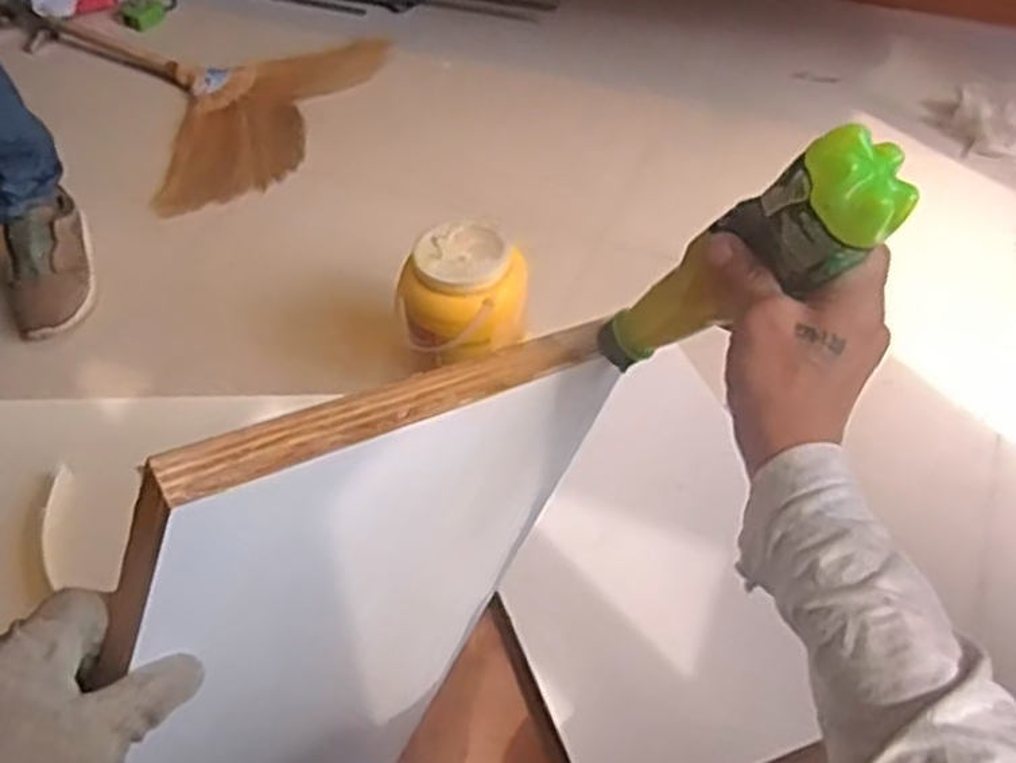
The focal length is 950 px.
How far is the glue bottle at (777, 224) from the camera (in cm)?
49.6
